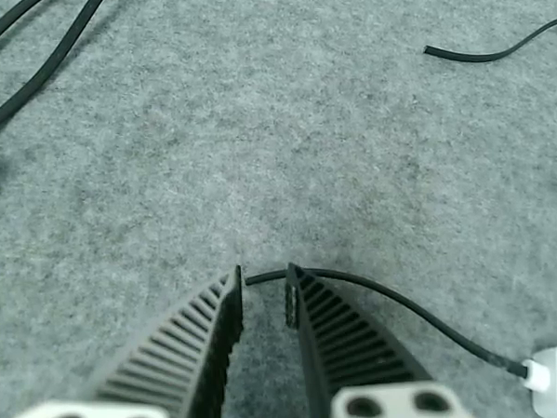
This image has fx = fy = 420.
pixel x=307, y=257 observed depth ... 7.1 in
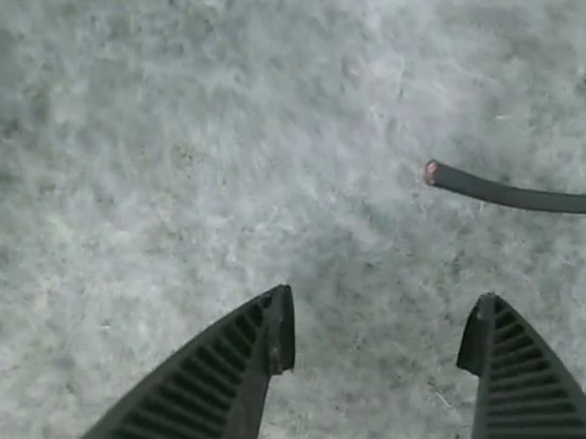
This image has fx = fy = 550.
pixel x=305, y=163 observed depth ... 5.8 in
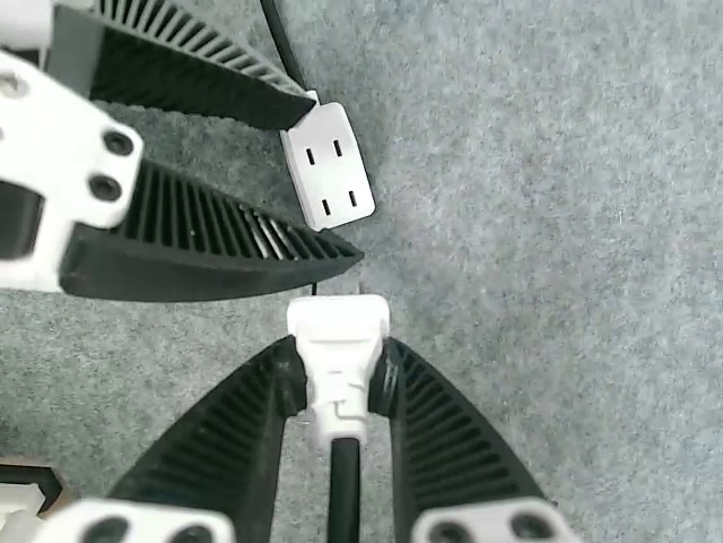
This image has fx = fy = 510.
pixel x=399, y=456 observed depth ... 3.8 in
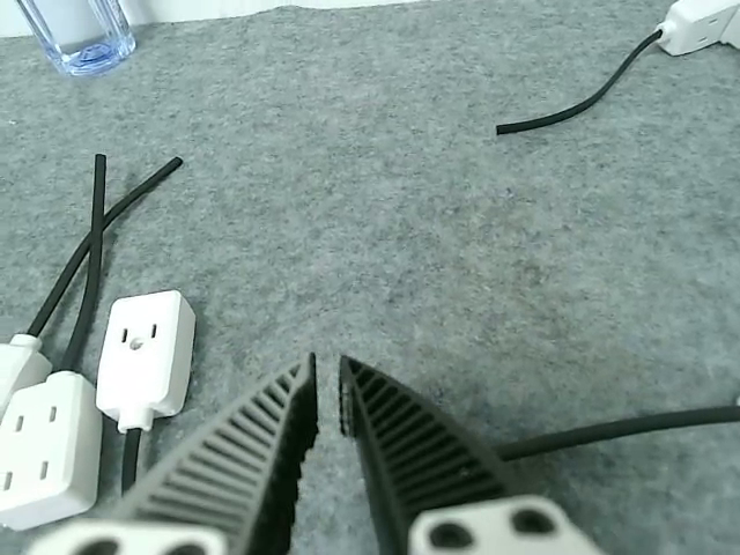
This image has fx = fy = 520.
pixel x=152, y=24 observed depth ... 14.7 in
